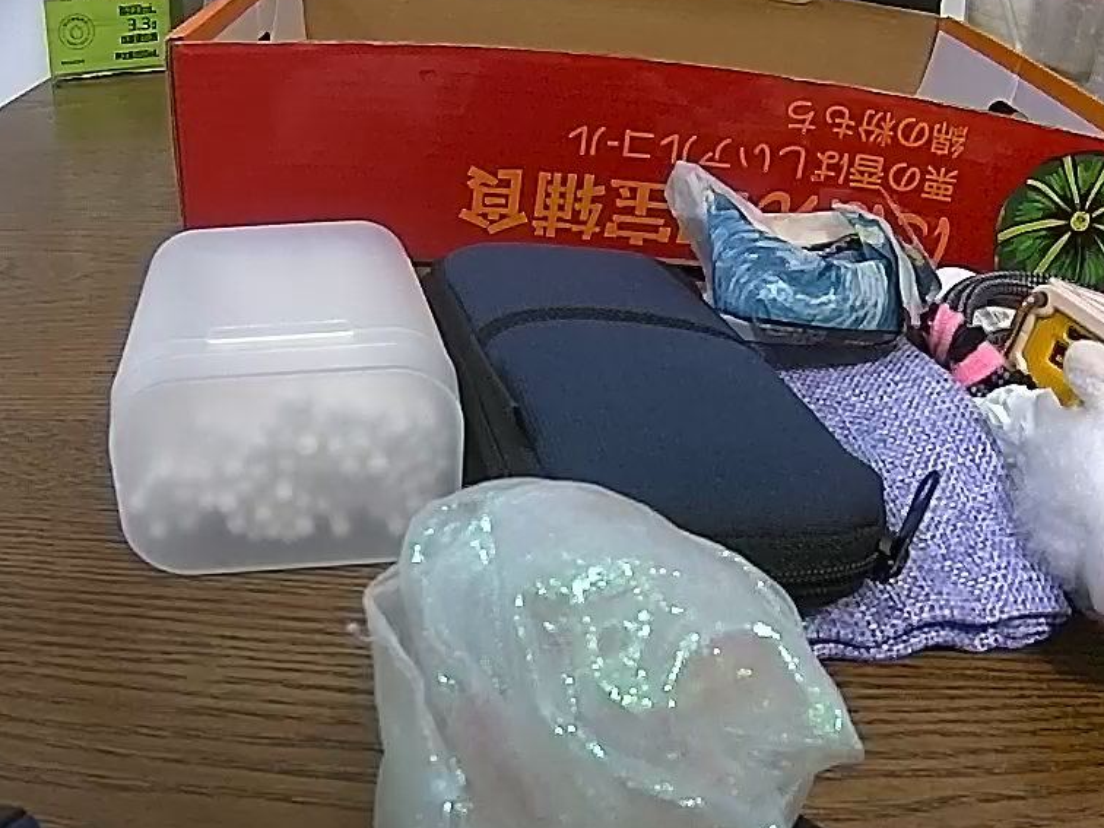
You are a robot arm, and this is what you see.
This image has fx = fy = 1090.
Q1. gripper aperture needed for the frosted plastic container near x=282, y=400? I need it in cm.
A1. 6.1

Q2. What is the depth value of the cardboard box near x=453, y=104? I need it in cm.
A2. 26.9

Q3. Please report the distance between the lens and the frosted plastic container near x=282, y=400. I need it in cm.
A3. 18.8

Q4. Report the point-to-point distance between the frosted plastic container near x=282, y=400 and the cardboard box near x=453, y=104. I need it in cm.
A4. 12.7

